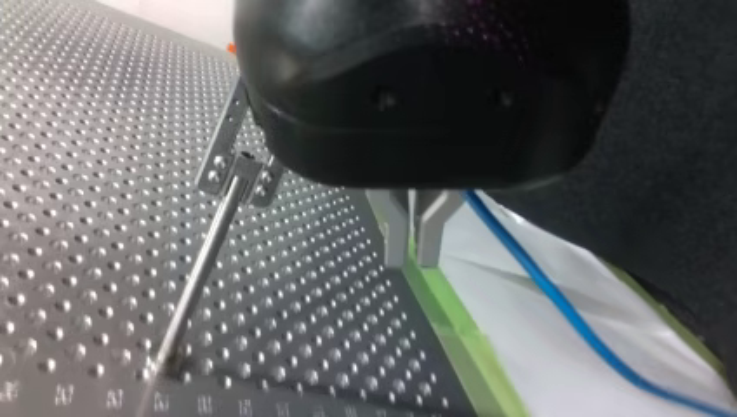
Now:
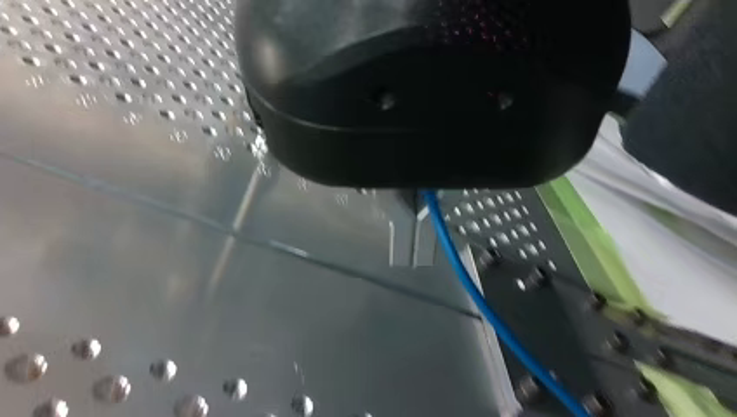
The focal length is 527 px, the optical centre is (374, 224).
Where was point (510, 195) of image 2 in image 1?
[397, 320]
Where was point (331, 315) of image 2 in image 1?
out of view
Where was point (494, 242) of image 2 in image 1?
[393, 396]
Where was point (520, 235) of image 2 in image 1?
[413, 373]
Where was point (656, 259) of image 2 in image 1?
[526, 346]
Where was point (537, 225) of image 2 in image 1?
[426, 350]
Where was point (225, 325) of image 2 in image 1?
out of view
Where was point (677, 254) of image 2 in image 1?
[541, 330]
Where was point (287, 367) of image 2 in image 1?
out of view
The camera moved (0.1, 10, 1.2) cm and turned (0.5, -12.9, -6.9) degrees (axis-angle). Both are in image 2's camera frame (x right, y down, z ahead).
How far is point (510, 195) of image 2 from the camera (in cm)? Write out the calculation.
Match in image 1: (397, 320)
Lens distortion: small
Without the rotation = (397, 320) rotated by (-0.5, 12.9, 6.9) degrees = (506, 338)
Disparity in y = 338 − 195 = 143 px
Pixels from centre = 338 − 224 = 114 px
Depth = (focal length × move down − pixels from centre × move ahead) ÷ disparity = (527 × 10 − 114 × 1.2) ÷ 143 = (5270 − 136.8) ÷ 143 = 5133.2 ÷ 143 = 35.9 cm
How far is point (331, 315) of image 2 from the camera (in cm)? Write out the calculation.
Match in image 1: out of view, so can't triangulate
Depth ≈ 18.9 cm
